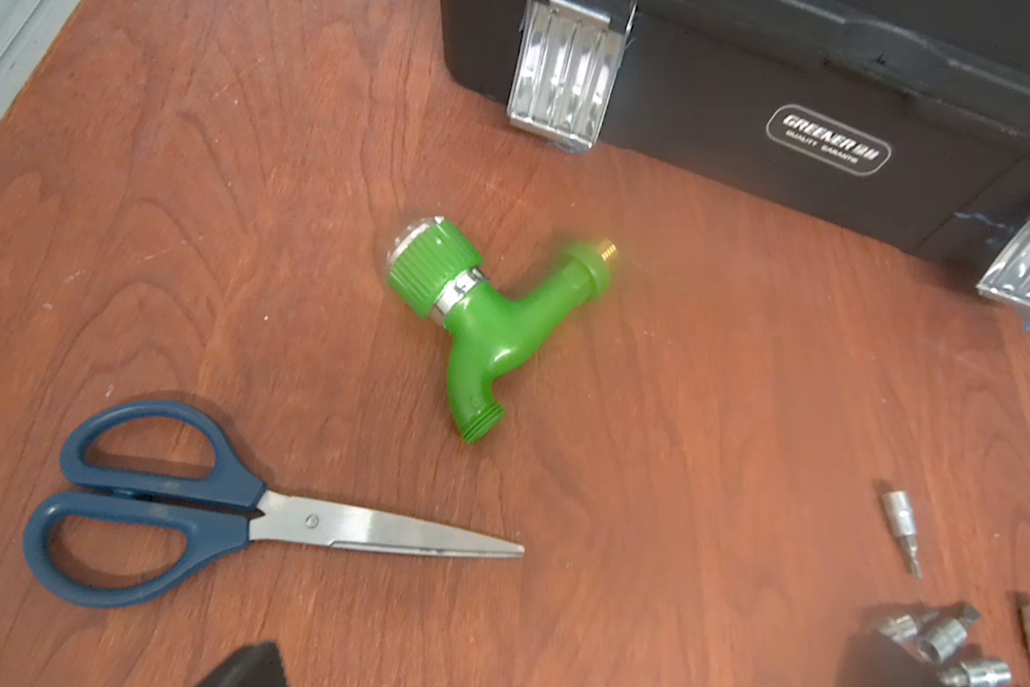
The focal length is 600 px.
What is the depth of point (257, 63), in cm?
31.7
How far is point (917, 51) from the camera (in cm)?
24.1
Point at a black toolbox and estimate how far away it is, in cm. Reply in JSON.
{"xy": [992, 13], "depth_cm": 22.7}
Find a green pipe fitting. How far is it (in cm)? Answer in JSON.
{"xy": [501, 328], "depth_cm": 24.9}
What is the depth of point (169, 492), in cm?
21.1
